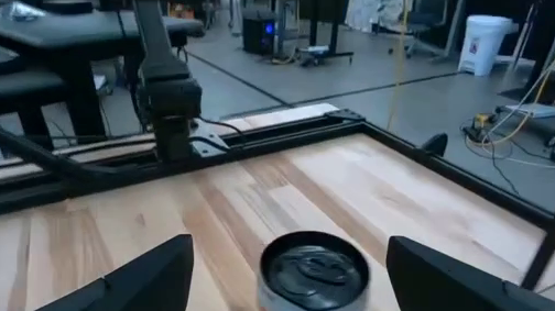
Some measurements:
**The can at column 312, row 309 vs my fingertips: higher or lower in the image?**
lower

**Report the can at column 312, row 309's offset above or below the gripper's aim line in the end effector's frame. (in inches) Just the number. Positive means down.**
2

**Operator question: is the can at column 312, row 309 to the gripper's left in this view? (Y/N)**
N

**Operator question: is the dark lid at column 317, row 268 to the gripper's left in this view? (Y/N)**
N

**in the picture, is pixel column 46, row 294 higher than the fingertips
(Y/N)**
N

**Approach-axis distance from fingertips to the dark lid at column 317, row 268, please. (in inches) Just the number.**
2

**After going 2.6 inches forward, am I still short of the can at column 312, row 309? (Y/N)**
N

